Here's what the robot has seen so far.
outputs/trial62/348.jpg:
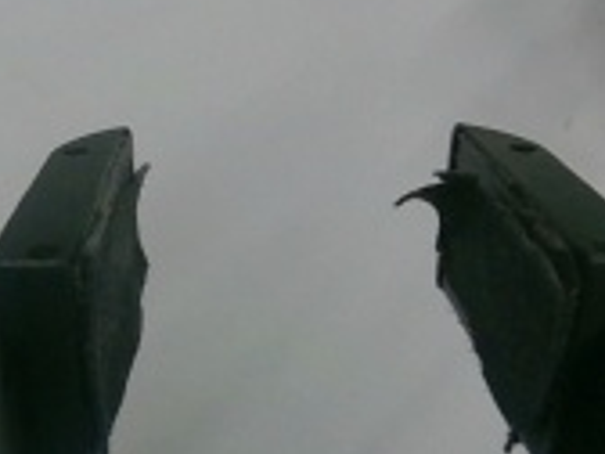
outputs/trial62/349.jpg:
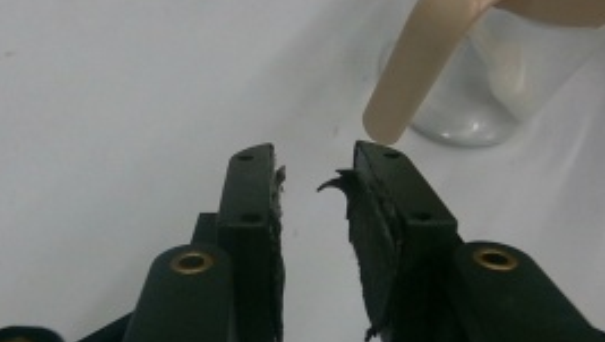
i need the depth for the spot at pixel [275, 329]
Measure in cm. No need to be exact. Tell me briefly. The depth is 8 cm.
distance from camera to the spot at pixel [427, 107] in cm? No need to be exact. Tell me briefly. Maybe 23 cm.
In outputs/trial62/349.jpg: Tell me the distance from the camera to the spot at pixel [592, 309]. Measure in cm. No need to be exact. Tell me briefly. The depth is 20 cm.
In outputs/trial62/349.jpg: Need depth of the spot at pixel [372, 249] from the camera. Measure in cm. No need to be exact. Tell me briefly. I'd say 9 cm.
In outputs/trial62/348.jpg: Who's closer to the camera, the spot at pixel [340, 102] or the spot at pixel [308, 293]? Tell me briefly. The spot at pixel [308, 293].
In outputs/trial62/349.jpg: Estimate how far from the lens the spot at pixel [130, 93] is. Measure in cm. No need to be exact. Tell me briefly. The depth is 22 cm.
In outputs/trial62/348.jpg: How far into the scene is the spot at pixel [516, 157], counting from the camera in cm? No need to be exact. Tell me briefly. Close to 10 cm.
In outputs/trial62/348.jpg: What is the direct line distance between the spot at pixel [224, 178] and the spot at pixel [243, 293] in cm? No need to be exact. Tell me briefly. Approximately 3 cm.
